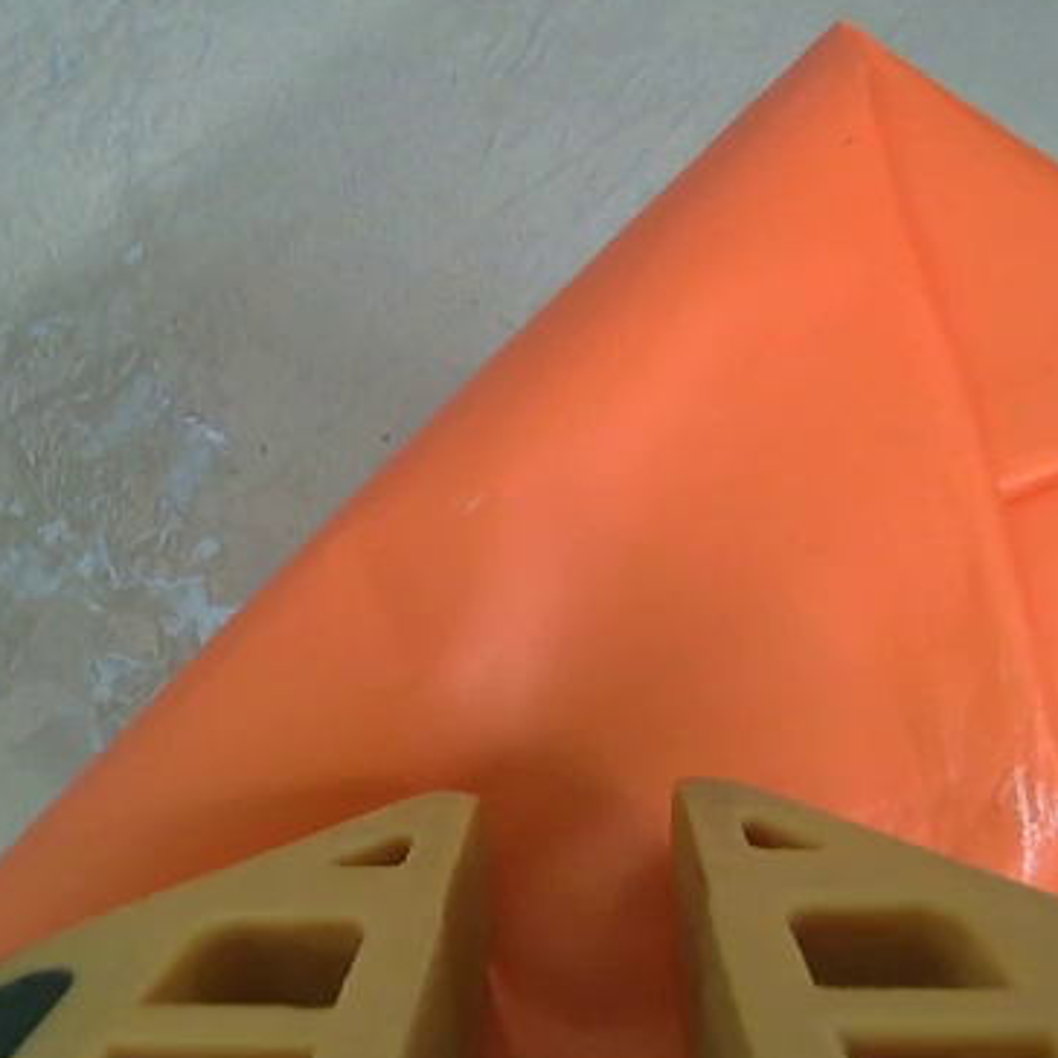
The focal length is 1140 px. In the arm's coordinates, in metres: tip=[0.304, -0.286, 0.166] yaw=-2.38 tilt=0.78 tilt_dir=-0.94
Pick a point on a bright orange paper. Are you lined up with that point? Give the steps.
Bright orange paper: pixel (893, 486)
Spot straight below the gripper: (570, 833)
Gap right in the picture ≈ 0.029 m
Gap up in the picture ≈ 0.029 m
Picture right, in the arm's axes = (cos(yaw), sin(yaw)) = (cos(-2.38), sin(-2.38)) = (-0.724, -0.690)
Picture up, in the arm's axes = (-sin(yaw), cos(yaw)) = (0.690, -0.724)
Move = gap right × picture right + gap up × picture up = 0.029 × (-0.724, -0.690) + 0.029 × (0.690, -0.724) = (-0.001, -0.041) m
New position = tip + move = (0.304, -0.286) + (-0.001, -0.041) = (0.303, -0.327) m
Distance to move = √((-0.001)² + (-0.041)²) = 0.041 m
Lined up (within 0.02 m)? 0.041 ≥ 0.02, so no
